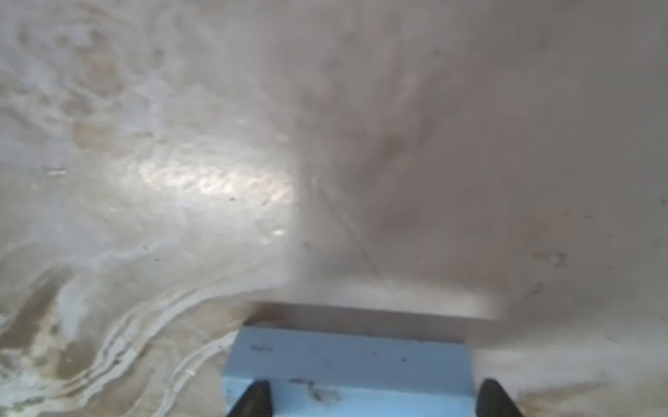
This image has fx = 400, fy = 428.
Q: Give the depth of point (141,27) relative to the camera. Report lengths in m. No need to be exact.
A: About 0.08 metres.
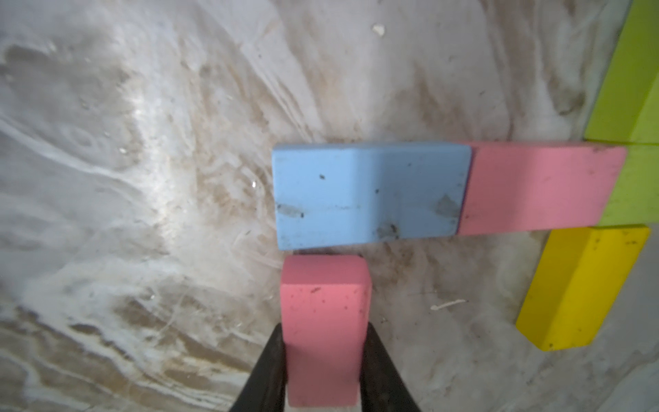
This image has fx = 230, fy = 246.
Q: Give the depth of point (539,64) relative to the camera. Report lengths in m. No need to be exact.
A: About 0.08 metres.
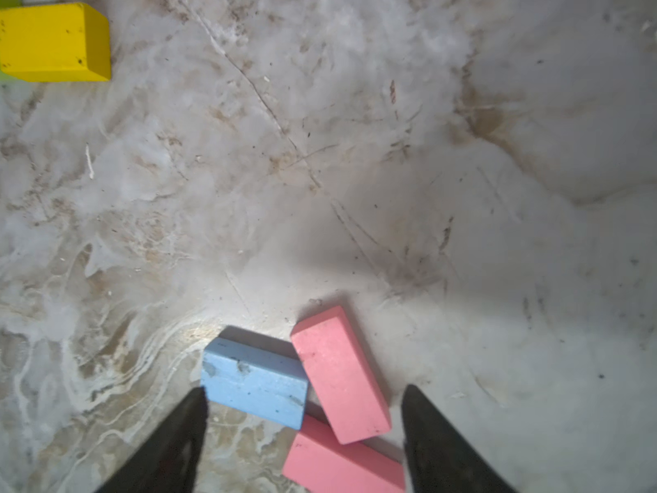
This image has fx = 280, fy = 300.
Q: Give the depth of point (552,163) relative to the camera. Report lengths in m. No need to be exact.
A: About 0.13 metres.
